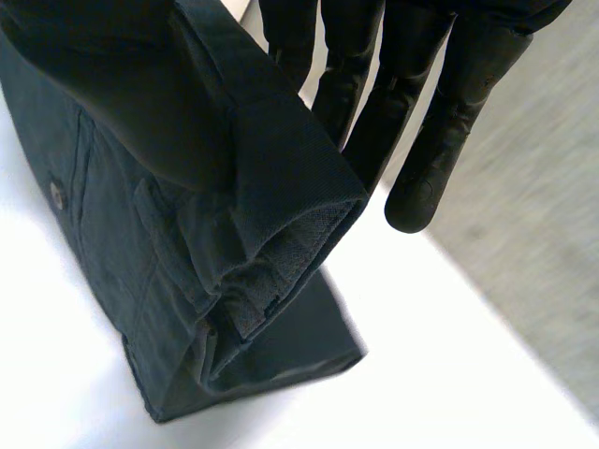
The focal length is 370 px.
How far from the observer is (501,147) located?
626 mm

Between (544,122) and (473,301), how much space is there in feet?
1.036

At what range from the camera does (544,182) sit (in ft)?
1.945

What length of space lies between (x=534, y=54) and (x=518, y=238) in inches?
11.73

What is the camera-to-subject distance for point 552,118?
22.70 inches

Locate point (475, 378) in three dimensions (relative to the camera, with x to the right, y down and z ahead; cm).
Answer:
(25.0, 21.9, 50.9)

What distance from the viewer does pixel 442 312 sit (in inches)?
22.44

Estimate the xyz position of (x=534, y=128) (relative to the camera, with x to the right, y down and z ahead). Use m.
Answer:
(0.388, -0.151, 0.593)

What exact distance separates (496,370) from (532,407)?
2.65 inches

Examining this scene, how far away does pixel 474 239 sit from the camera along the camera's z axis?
67.1cm

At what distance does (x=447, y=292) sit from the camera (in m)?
0.620

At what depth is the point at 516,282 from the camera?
633mm

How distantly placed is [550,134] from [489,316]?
1.034 ft

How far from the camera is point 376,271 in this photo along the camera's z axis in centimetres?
55.8
